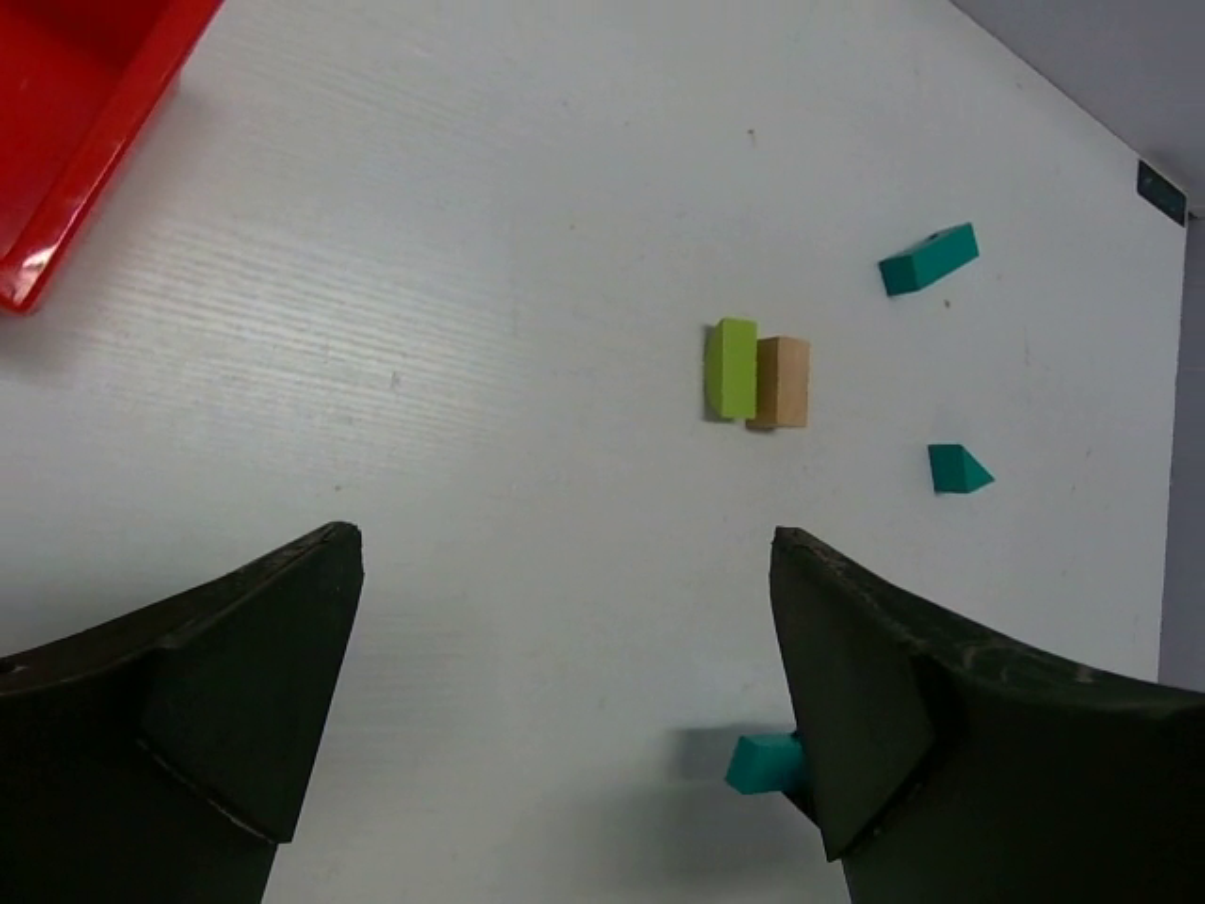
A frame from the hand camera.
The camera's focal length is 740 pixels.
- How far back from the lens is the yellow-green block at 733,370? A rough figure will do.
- 40 cm or so.
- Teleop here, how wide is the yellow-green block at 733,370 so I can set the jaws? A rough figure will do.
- Probably around 3 cm.
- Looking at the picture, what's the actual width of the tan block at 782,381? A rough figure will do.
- I'd estimate 3 cm.
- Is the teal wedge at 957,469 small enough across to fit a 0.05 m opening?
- Yes
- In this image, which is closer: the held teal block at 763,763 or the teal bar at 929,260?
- I'd say the held teal block.
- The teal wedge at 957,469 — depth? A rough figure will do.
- About 50 cm.
